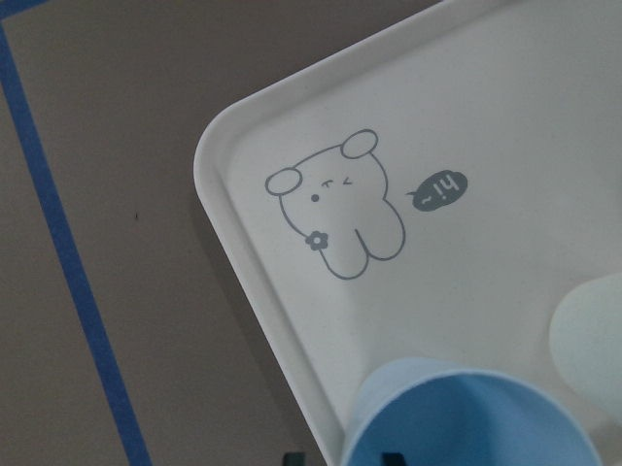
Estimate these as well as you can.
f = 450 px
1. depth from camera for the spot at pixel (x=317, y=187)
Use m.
roughly 0.220 m
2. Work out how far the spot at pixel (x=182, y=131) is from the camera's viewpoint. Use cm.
roughly 22.6 cm
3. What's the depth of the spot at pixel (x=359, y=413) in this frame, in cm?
roughly 20.5 cm
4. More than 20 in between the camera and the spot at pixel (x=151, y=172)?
no
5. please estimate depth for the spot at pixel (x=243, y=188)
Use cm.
roughly 22.0 cm
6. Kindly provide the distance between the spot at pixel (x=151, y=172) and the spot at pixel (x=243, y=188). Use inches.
roughly 1.9 in
